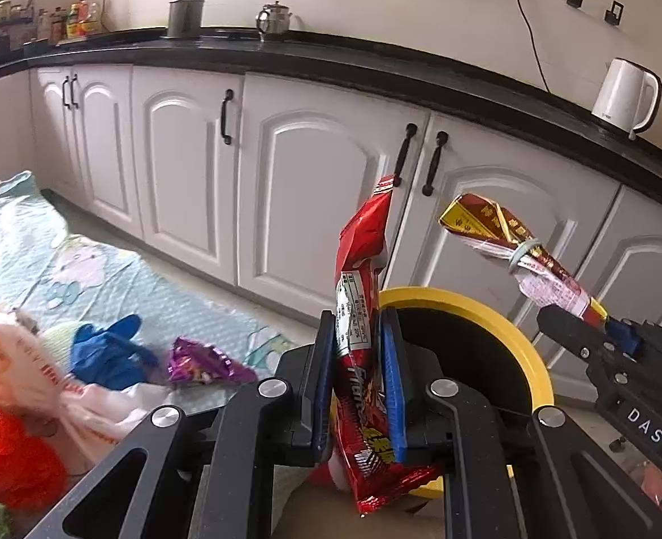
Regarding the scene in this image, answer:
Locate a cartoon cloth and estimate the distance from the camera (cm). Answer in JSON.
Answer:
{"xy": [71, 265], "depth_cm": 30.4}

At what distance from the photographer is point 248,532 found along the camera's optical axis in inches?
1.69

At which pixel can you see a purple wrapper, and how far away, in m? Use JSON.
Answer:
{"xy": [201, 362], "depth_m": 0.231}

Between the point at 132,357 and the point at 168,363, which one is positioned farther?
the point at 168,363

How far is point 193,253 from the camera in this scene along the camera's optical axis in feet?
3.31

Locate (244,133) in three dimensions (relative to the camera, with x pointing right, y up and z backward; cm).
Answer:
(-19.5, 29.6, -71.4)

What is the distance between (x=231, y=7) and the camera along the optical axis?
41.39 inches

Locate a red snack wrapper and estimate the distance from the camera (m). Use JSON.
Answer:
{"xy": [363, 309], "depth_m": 0.109}

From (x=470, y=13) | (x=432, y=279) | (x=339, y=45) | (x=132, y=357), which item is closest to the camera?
(x=132, y=357)

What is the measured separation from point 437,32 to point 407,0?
0.15m

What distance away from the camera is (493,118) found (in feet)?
1.64

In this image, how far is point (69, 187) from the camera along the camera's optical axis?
3.763ft

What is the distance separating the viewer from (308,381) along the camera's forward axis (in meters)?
0.09

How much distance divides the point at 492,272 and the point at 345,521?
58.3 centimetres

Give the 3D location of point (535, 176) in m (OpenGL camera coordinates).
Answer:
(0.370, 0.163, -0.537)

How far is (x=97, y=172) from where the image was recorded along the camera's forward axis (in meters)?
1.01

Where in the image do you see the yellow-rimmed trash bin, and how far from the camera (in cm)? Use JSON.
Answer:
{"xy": [527, 350], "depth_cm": 38.3}

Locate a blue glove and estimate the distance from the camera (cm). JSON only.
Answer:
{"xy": [106, 350], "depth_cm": 20.7}

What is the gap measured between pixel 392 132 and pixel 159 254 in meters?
0.91

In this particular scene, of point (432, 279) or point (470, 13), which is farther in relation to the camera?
point (470, 13)

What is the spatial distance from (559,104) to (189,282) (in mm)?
1343

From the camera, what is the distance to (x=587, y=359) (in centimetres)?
13.9
